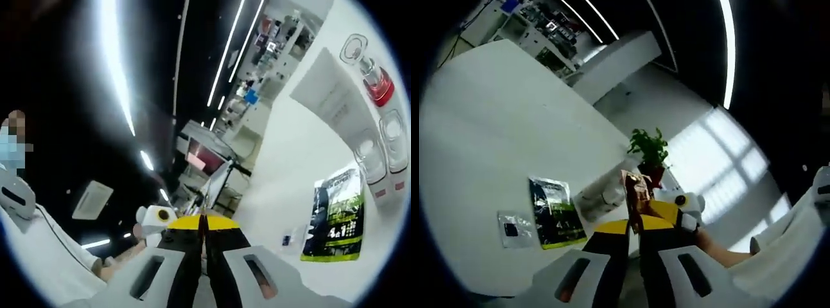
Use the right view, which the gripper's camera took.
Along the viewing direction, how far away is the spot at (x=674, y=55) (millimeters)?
approximately 2380 mm

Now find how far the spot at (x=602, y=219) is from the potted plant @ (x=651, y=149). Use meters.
approximately 0.769 m

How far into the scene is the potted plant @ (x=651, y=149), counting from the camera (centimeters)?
approximately 104.7 cm

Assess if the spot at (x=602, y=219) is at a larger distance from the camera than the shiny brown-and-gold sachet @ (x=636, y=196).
yes

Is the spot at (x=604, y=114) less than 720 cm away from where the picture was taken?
yes

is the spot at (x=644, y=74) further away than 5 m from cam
no

